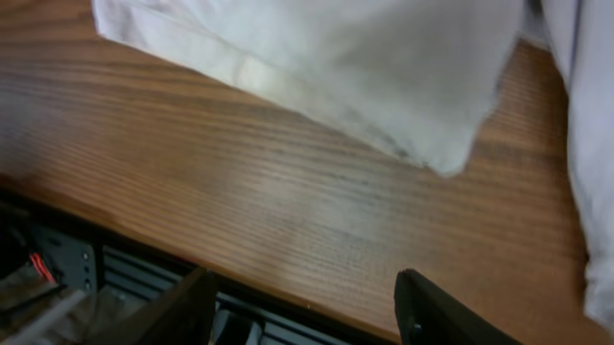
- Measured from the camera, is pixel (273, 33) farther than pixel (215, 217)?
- no
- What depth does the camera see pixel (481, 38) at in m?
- around 0.176 m
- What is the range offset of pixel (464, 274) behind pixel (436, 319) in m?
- around 0.169 m
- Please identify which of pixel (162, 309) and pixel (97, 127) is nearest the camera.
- pixel (162, 309)
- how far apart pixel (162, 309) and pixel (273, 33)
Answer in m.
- around 0.175 m
